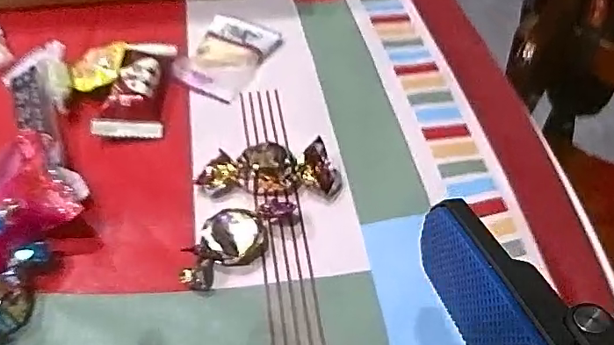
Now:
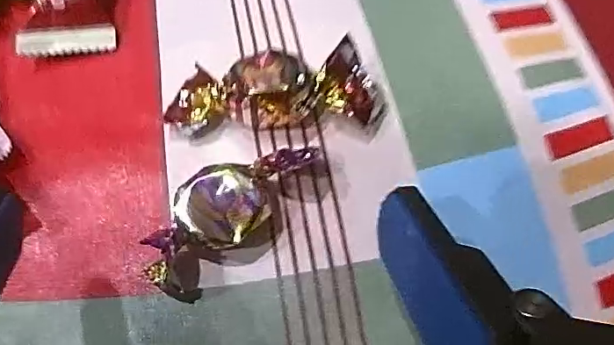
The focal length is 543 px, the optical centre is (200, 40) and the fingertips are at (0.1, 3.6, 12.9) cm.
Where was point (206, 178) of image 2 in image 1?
[224, 216]
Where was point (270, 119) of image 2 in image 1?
[265, 186]
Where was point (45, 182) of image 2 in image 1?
[110, 217]
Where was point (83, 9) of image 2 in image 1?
[141, 108]
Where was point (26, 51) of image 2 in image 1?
[98, 132]
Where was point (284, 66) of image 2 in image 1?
[276, 152]
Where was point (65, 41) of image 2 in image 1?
[126, 129]
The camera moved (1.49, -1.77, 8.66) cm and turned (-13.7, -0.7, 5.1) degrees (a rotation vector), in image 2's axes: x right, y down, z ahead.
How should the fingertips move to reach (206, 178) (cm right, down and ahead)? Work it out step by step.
Same point in image 1: (224, 216)
Lens distortion: small
Without the rotation = (224, 216) rotated by (13.7, 0.7, -5.1) degrees = (239, 78)
Parallax in y = 78 - 178 = -100 px
Pixels from centre = 78 - 40 = 38 px
Depth = (focal length * move down - pixels from centre * move ahead) / parallax = (543 * (-1.77) - 38 * 8.66) / (-100) = (-961.11 - 329.08) / (-100) = -1290.19 / (-100) = 12.9 cm
Right of the camera = (x - centre x) * depth / focal length = (206 - 200) * 12.9 / 543 = 0.1 cm
Down from the camera = (y - centre y) * depth / focal length = (178 - 40) * 12.9 / 543 = 3.3 cm
Offset = (right, down, depth) - fingertips = (0.1, 3.3, 12.9) - (0.1, 3.6, 12.9) = (0.0, -0.3, 0.0) cm
Between the fingers? yes
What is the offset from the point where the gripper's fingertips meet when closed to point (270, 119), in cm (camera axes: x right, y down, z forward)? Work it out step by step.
Same point in image 1: (265, 186)
Lens distortion: small
Without the rotation = (265, 186) rotated by (13.7, 0.7, -5.1) degrees = (276, 47)
Parallax in y = 47 - 119 = -72 px
Pixels from centre = 47 - 40 = 7 px
Depth = (focal length * move down - pixels from centre * move ahead) / parallax = (543 * (-1.77) - 7 * 8.66) / (-72) = (-961.11 - 60.62) / (-72) = -1021.73 / (-72) = 14.2 cm
Right of the camera = (x - centre x) * depth / focal length = (270 - 200) * 14.2 / 543 = 1.8 cm
Down from the camera = (y - centre y) * depth / focal length = (119 - 40) * 14.2 / 543 = 2.1 cm
Offset = (right, down, depth) - fingertips = (1.8, 2.1, 14.2) - (0.1, 3.6, 12.9) = (1.7, -1.5, 1.3) cm
Between the fingers? no
